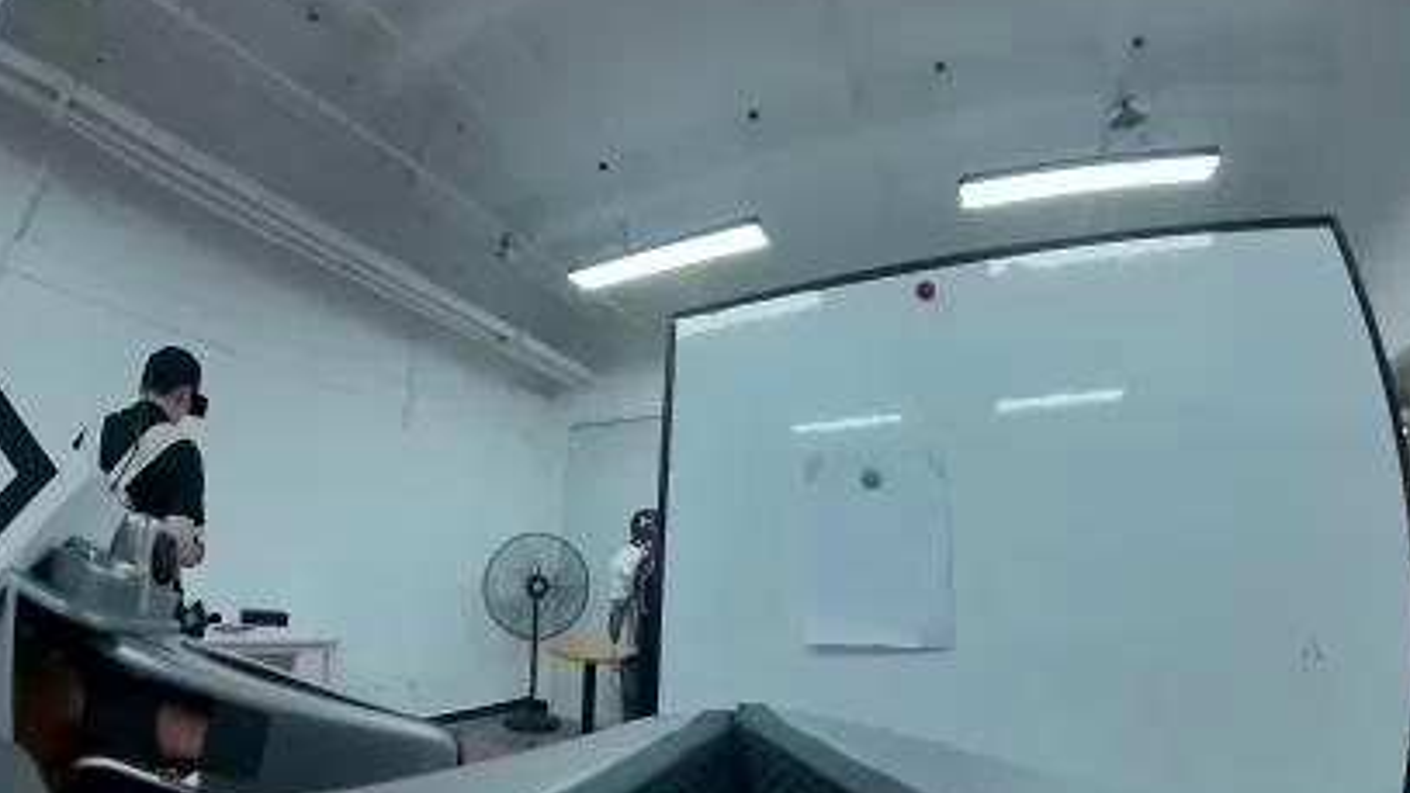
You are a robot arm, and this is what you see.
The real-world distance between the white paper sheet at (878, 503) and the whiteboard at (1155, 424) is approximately 40.0 centimetres.
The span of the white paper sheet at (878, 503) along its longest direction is 29.4 centimetres.
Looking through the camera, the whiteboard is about 58.9 centimetres away.
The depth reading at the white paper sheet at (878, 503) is 73.7 centimetres.
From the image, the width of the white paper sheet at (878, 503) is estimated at 20.9 centimetres.
